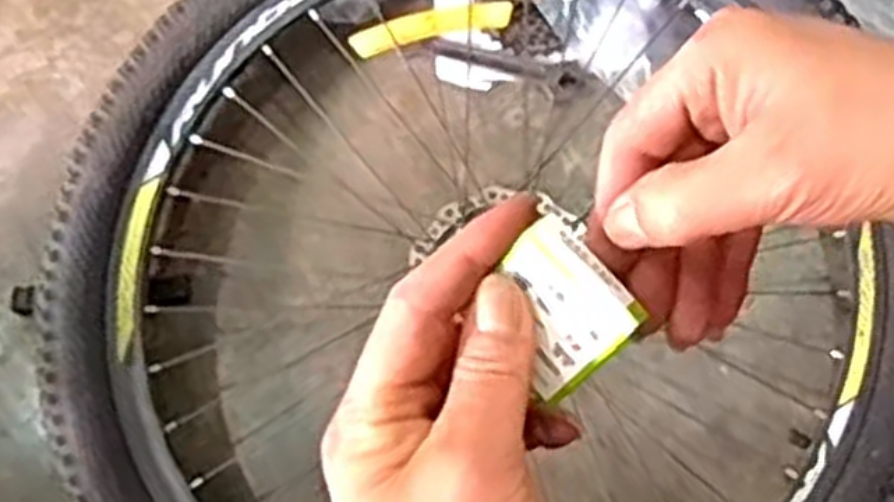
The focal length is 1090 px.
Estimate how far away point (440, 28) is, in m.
0.865
